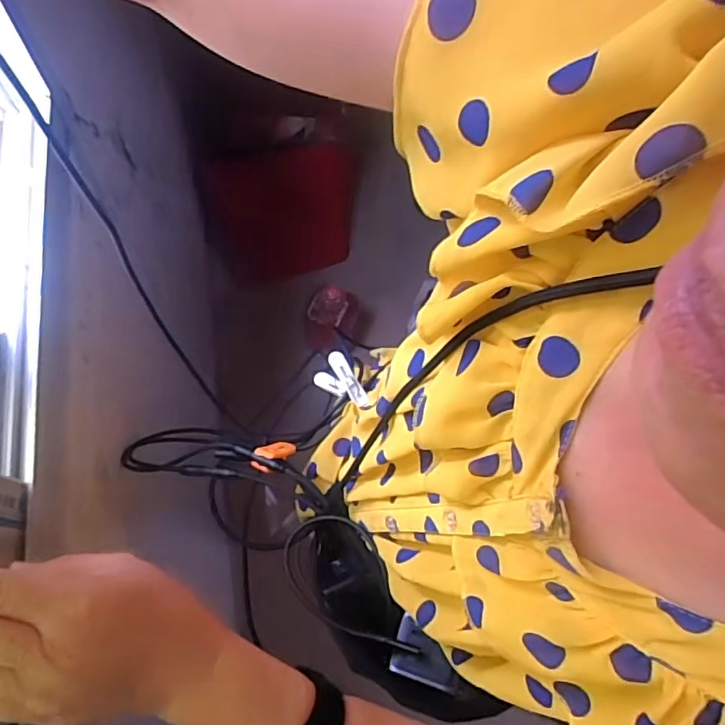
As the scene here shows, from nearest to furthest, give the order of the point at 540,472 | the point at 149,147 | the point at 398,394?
the point at 540,472 < the point at 398,394 < the point at 149,147

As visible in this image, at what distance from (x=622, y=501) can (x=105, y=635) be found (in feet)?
0.838

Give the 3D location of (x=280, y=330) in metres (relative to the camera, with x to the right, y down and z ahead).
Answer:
(-0.208, -0.078, 1.379)

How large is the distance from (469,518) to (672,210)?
18.7 cm

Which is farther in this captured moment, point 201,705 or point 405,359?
point 405,359

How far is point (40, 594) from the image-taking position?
0.263 m

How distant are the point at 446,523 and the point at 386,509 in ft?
0.265

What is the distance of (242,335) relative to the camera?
137.1cm

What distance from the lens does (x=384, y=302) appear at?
1.435 meters

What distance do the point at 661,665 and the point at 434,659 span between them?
0.209 m

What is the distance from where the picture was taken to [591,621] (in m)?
0.244

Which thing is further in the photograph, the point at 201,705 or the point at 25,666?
the point at 201,705

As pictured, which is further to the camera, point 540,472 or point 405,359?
point 405,359

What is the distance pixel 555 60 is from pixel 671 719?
252 mm

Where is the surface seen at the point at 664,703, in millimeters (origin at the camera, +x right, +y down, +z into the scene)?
(121, 137, 220)

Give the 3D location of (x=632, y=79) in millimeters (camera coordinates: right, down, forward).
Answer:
(84, -88, 177)

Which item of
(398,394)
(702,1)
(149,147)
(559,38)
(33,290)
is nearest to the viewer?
(702,1)

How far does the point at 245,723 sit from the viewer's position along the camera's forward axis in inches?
11.58

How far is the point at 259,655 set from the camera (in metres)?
0.317

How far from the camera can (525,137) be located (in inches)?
8.07

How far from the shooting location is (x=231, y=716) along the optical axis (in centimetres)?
29.3

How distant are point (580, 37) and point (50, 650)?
0.341 metres

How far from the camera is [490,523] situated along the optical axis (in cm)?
28.9
